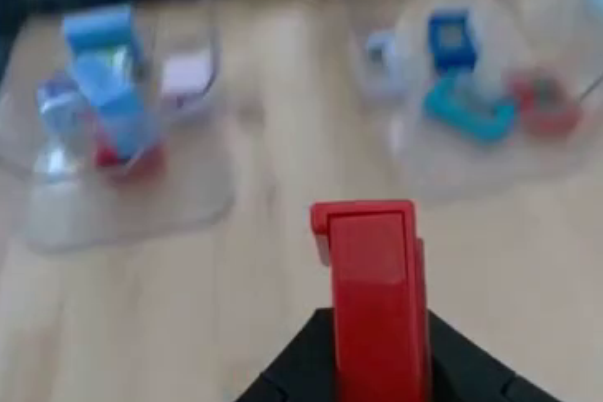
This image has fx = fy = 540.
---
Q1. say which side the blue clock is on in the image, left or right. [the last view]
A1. Right

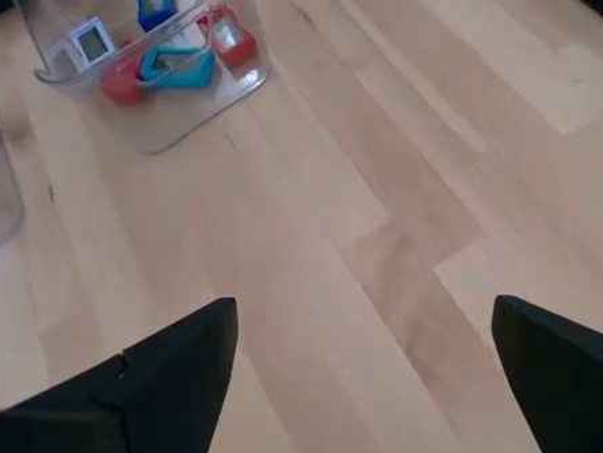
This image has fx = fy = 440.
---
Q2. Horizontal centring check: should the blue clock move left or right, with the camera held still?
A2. Right

